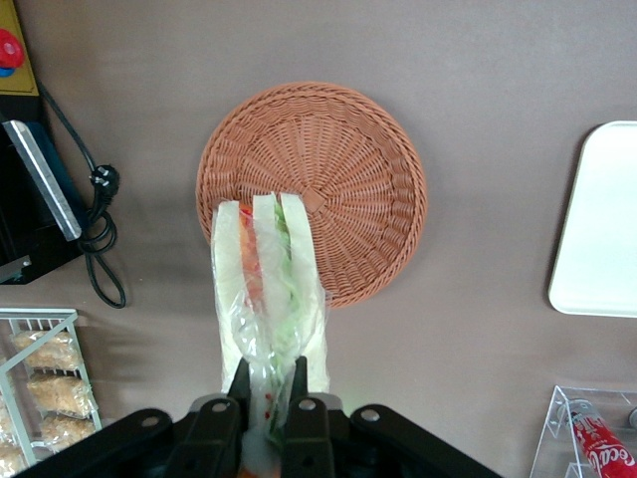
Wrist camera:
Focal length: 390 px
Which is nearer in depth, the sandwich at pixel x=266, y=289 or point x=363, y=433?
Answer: Closer: point x=363, y=433
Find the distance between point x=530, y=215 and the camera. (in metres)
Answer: That's 0.523 m.
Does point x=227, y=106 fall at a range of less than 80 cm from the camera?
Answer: yep
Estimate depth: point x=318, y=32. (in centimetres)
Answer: It's roughly 47.1 cm from the lens.
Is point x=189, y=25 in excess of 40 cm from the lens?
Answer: yep
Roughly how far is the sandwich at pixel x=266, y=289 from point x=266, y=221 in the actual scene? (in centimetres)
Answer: About 3.5 cm.
